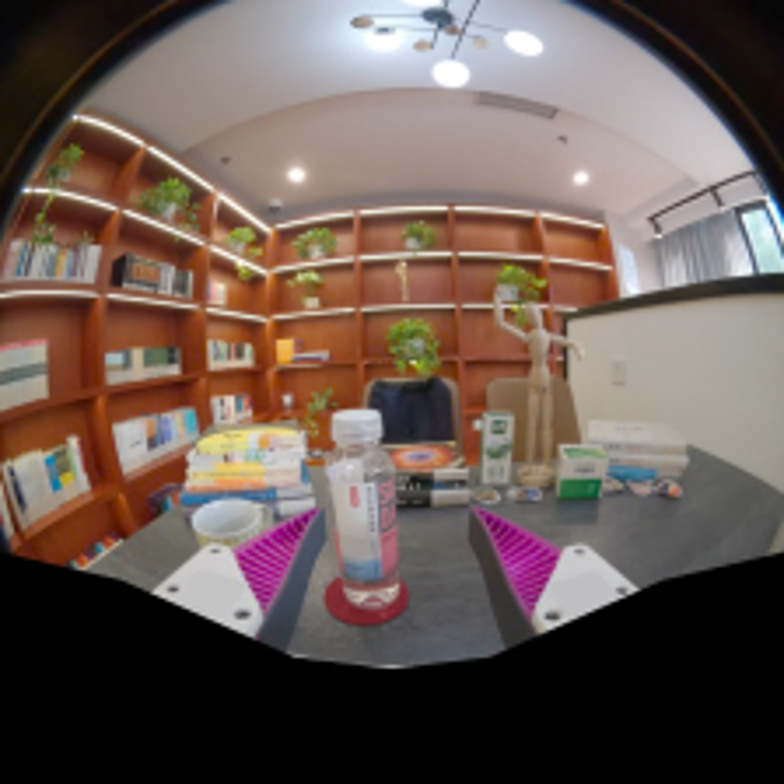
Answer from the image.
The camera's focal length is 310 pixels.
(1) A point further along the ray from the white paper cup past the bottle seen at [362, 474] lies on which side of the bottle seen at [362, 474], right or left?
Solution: right
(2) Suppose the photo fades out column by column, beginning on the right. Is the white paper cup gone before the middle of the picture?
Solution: no
